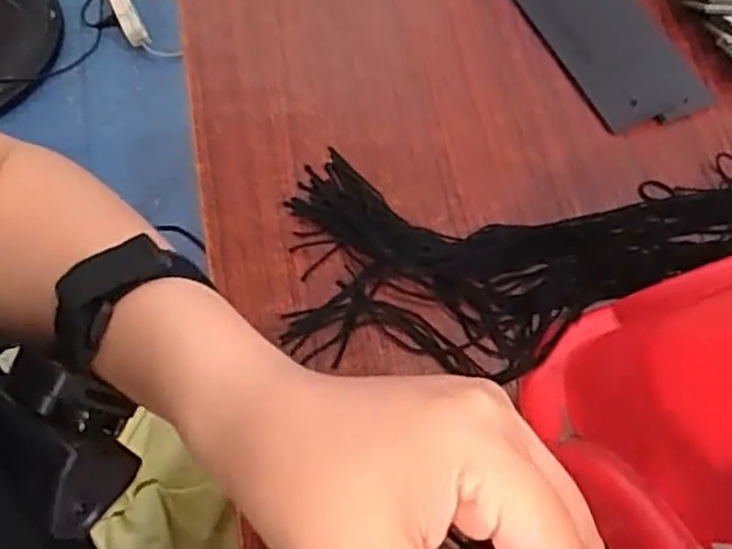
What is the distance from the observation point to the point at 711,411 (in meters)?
0.230

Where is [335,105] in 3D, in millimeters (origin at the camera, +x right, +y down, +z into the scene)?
(-16, -87, 370)

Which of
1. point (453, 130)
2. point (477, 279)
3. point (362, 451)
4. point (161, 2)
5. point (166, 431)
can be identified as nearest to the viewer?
point (362, 451)

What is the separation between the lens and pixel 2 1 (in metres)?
1.293

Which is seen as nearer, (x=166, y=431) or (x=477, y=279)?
(x=477, y=279)

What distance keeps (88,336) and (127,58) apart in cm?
115.5

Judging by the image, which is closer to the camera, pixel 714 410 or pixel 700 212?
pixel 714 410

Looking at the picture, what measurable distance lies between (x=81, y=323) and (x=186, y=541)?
9.69 inches

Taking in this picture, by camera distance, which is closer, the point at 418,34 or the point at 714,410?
the point at 714,410

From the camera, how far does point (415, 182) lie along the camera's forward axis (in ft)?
1.162

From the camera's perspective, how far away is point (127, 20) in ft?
4.123

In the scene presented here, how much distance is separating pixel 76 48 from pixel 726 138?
117.9 cm

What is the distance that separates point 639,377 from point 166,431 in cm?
31.2

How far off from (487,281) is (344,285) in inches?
2.52

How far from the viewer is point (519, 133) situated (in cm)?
36.9

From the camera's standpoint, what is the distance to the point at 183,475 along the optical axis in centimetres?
46.9

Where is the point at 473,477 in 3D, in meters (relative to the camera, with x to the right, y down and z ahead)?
(0.024, 0.045, 0.173)

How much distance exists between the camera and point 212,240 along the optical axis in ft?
1.128

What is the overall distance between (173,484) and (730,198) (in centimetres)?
35.6

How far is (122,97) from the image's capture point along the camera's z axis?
126.4 cm

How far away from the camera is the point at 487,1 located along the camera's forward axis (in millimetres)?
399

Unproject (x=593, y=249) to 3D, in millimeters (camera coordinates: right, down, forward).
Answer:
(104, -12, 342)

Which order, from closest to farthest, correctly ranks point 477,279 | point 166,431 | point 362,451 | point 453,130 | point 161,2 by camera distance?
point 362,451
point 477,279
point 453,130
point 166,431
point 161,2
